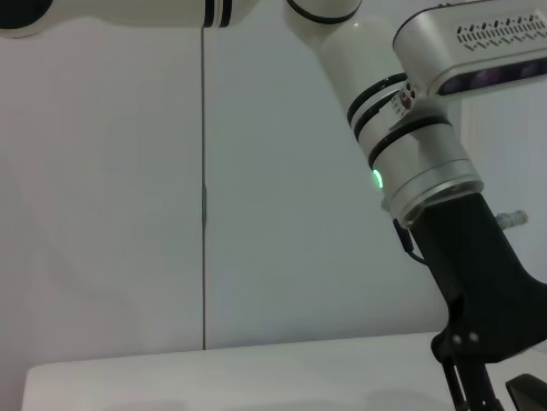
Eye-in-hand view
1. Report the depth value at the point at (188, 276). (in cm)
Around 80.3 cm.
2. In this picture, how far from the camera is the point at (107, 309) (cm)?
Around 77.4 cm.
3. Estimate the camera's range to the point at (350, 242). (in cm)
Around 87.3 cm.
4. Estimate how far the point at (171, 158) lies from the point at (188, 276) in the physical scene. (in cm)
Around 14.1 cm.
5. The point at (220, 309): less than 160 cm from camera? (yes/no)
Yes.
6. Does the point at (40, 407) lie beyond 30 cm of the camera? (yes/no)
Yes.
